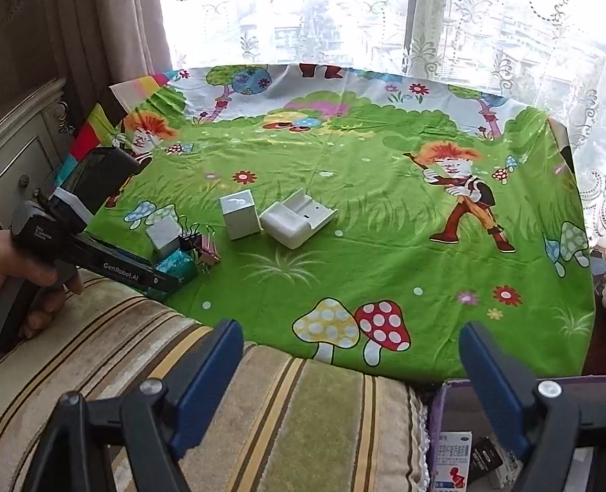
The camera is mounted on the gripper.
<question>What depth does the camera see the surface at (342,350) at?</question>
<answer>Roughly 29.5 centimeters</answer>
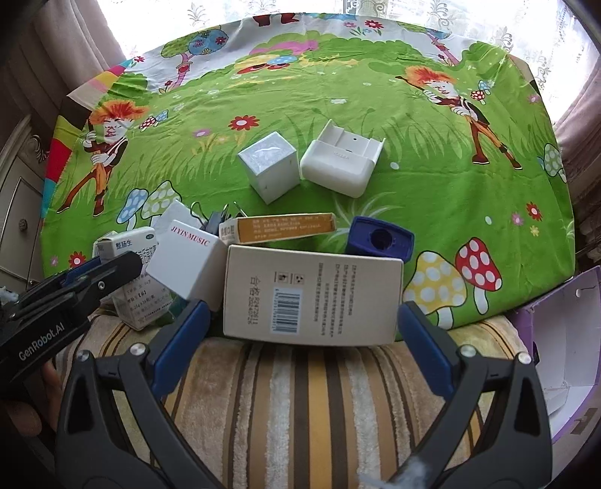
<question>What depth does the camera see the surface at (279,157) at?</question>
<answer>Roughly 17.6 centimeters</answer>
